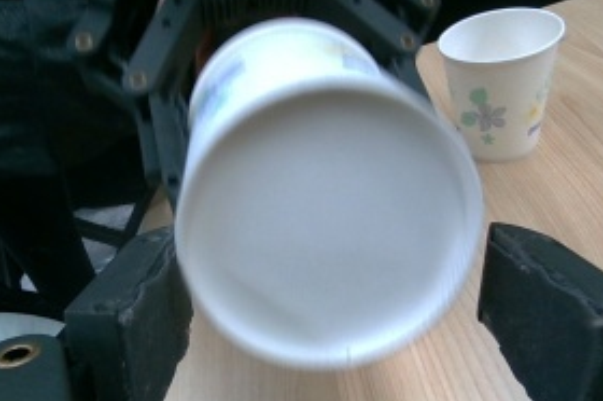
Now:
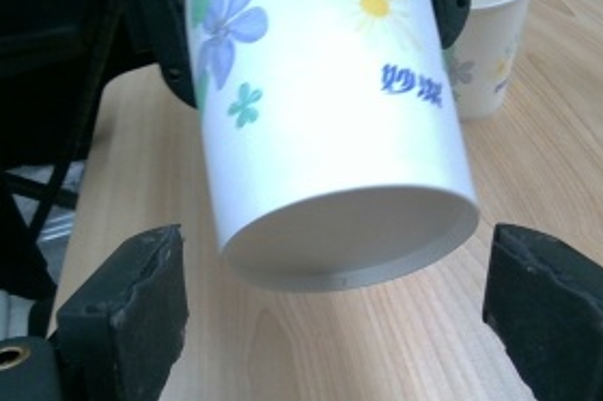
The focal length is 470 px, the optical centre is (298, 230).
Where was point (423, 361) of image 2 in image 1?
[462, 391]
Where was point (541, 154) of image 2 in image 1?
[577, 192]
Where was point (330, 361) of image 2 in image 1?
[373, 389]
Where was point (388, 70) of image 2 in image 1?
moved
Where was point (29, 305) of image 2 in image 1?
hidden
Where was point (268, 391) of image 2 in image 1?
out of view
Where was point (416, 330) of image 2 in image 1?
[455, 362]
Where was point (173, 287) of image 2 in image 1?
on the gripper
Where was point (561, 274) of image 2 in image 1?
on the gripper
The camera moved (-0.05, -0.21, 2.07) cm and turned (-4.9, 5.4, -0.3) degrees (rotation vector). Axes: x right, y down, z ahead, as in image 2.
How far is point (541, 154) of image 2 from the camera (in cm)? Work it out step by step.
Same point in image 1: (577, 192)
Lens distortion: small
Without the rotation = (577, 192) rotated by (4.9, -5.4, 0.3) degrees = (523, 155)
Shift in x = 523 - 541 = -18 px
Pixels from centre = 523 - 298 = 225 px
Depth = (focal length * move right - pixels from centre * move ahead) / shift = (470 * (-0.05) - 225 * 2.07) / (-18) = (-23.5 - 465.75) / (-18) = -489.25 / (-18) = 27.2 cm
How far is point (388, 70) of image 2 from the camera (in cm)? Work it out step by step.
Same point in image 1: it moved, so can't triangulate
Depth ~ 8.4 cm
